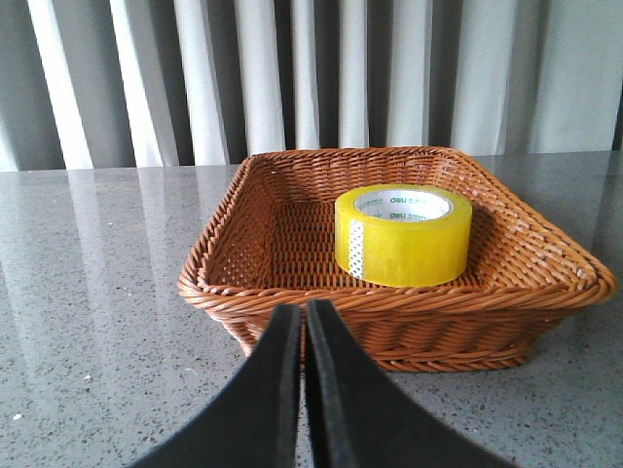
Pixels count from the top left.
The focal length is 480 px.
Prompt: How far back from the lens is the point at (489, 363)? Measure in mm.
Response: The camera is 286mm from the point at (489, 363).

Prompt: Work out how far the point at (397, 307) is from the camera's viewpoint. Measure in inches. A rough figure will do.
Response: Roughly 9in.

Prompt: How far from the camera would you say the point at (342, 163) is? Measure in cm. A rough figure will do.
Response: Depth: 55cm.

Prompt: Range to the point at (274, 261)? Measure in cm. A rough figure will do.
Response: Depth: 42cm.

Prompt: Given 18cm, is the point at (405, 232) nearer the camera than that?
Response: no

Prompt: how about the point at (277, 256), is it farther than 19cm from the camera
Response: yes

